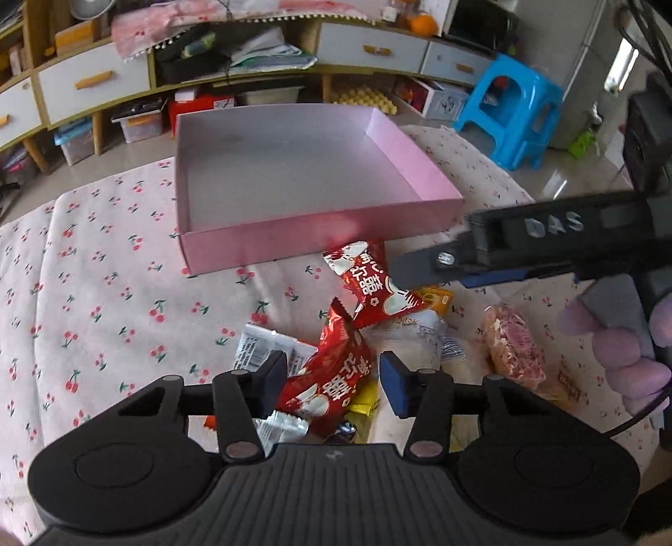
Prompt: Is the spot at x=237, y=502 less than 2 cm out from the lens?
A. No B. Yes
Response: A

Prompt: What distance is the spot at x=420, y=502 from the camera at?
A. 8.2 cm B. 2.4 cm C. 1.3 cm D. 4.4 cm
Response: D

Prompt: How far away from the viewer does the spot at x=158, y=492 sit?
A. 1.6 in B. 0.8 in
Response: A

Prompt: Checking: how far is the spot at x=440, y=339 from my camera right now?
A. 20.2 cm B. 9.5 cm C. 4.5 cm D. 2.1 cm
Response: A

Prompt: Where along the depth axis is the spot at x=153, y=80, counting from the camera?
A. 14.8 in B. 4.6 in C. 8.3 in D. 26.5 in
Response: D

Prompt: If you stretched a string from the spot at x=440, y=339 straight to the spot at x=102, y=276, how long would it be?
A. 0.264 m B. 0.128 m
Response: A

